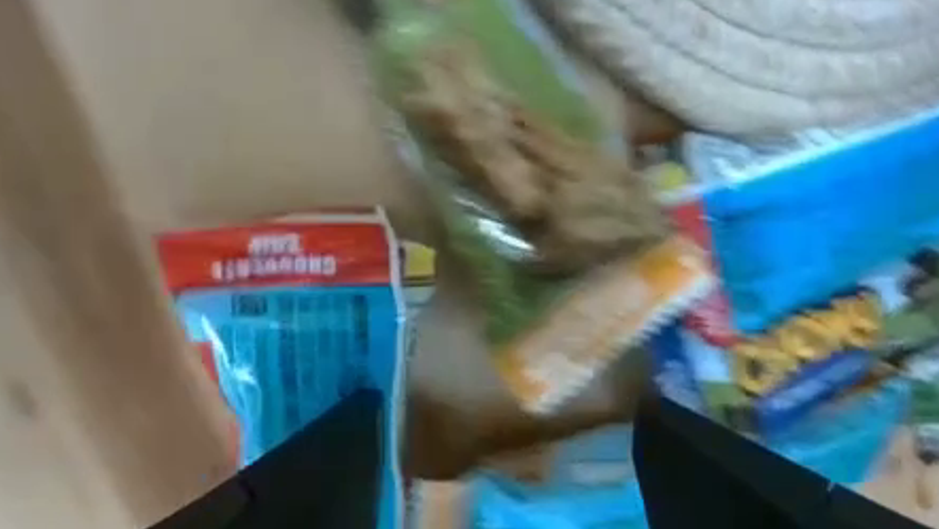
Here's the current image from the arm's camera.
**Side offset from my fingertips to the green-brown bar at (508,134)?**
Left: 0.3 cm.

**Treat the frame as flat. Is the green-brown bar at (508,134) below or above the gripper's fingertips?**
Above.

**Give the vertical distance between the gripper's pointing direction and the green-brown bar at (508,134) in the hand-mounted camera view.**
Up: 4.5 cm.

